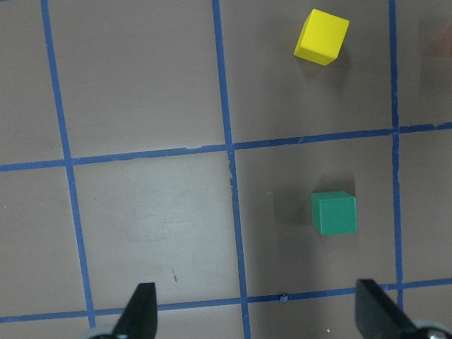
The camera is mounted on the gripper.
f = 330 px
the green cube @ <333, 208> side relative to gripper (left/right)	Right.
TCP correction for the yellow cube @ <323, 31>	Right 10.6 centimeters, up 20.3 centimeters.
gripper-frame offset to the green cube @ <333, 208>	Right 12.7 centimeters, down 2.5 centimeters, forward 27.7 centimeters.
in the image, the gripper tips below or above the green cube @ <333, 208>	Below.
